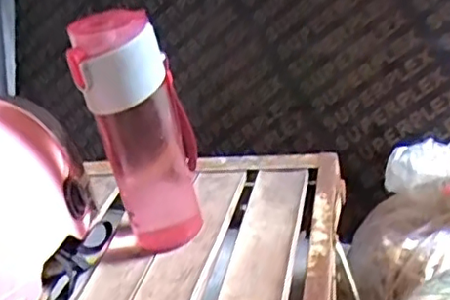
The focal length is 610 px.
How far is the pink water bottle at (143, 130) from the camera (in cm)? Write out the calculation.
Opposite edges: (96, 12), (188, 242)
Actual size ≈ 22.8 cm
Size in the image = √((188 − 96)² + (242 − 12)²) = 248 px
Distance = focal length × actual size / size in the image = 610 × 22.8 / 248 = 56.1 cm
